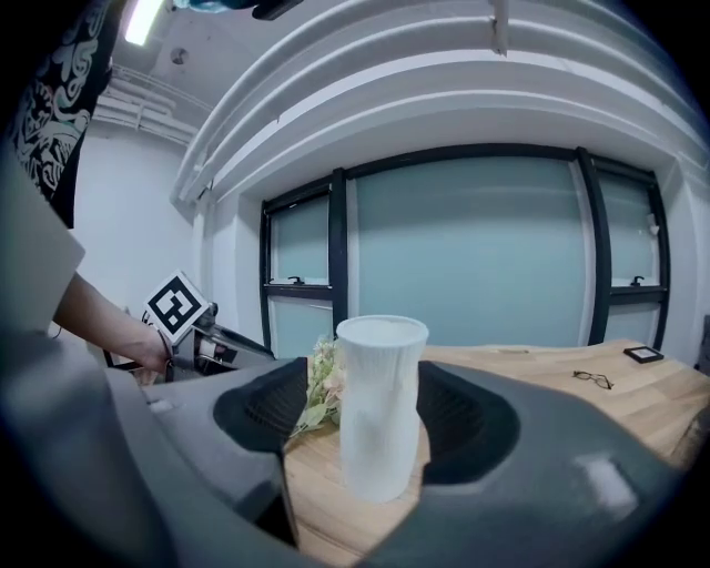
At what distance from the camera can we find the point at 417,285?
101.6 cm

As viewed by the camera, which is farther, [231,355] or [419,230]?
[419,230]

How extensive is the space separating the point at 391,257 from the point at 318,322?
0.789m

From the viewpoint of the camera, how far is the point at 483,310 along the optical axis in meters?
0.836

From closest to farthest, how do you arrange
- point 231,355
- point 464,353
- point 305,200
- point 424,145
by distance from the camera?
point 231,355 → point 464,353 → point 424,145 → point 305,200

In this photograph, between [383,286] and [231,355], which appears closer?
[231,355]

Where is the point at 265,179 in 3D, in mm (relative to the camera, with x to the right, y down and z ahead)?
(-740, -837, 1162)

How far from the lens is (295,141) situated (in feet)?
3.270

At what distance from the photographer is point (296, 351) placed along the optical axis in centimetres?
153.5

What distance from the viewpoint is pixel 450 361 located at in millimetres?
498

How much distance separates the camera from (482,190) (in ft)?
2.608

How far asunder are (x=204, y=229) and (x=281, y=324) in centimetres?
151.1

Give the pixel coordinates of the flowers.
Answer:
(323, 384)

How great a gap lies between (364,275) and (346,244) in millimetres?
260

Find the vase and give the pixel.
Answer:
[381, 404]

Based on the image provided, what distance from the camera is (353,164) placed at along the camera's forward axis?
108.3cm

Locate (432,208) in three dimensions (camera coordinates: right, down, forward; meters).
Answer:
(0.475, -0.454, 0.947)

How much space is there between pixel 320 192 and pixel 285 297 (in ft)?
3.320

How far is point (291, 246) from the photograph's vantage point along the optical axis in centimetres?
150.9
